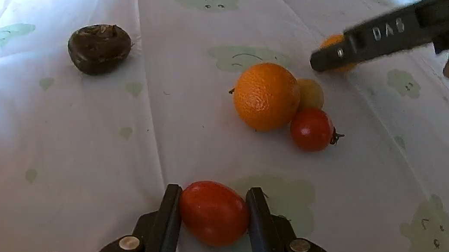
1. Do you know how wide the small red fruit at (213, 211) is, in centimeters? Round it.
3 centimeters
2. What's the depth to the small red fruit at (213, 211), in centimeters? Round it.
10 centimeters
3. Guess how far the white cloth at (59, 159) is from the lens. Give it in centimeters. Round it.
12 centimeters
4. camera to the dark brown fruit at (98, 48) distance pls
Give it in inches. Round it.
6 inches
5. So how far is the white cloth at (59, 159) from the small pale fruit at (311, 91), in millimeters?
155 millimeters
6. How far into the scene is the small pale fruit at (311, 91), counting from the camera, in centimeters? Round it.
16 centimeters
